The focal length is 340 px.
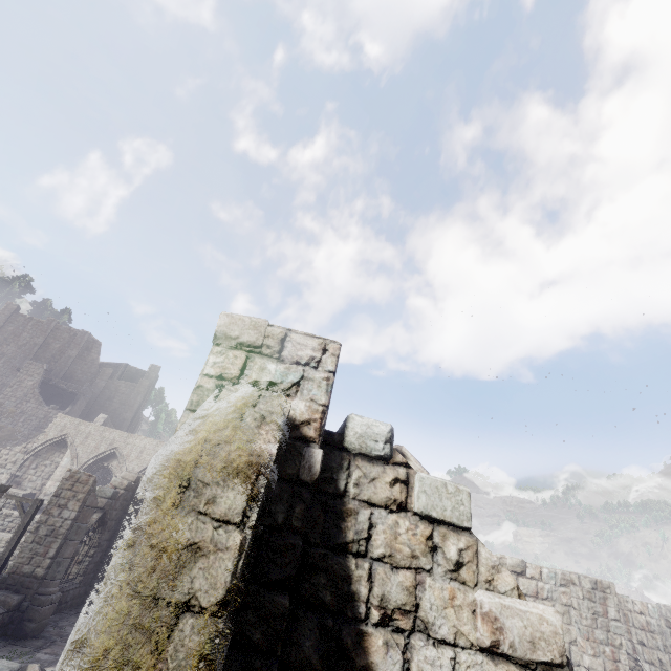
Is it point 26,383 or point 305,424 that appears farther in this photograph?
point 26,383

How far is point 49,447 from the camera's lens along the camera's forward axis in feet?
90.1

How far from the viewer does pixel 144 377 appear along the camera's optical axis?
54469 mm

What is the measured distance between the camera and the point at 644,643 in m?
12.4

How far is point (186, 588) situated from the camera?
1.65m

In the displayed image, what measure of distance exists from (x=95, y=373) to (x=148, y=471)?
185 ft

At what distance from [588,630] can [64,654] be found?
14470 mm

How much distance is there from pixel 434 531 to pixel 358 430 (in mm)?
1107

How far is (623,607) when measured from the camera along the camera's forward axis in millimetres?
13477

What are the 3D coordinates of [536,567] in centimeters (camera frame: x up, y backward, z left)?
(-770, -1112, -666)

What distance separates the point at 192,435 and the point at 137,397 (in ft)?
179

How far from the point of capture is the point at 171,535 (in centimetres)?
176

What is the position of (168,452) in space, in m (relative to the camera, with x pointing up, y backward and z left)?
(-0.74, -2.13, 1.06)

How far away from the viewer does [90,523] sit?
15.6 m

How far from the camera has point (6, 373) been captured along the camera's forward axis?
141 feet

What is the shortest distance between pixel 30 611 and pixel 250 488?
17.4 m

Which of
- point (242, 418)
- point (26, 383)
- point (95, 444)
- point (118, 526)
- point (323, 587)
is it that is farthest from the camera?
point (26, 383)

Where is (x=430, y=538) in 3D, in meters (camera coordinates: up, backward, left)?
(-1.82, -3.00, -0.85)

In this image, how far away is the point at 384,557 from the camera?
288 cm

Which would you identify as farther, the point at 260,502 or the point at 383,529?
the point at 383,529

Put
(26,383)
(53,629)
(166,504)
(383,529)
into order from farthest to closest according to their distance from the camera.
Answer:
(26,383), (53,629), (383,529), (166,504)

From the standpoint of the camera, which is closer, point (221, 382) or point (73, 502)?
point (221, 382)

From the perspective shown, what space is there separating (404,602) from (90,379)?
5667 centimetres
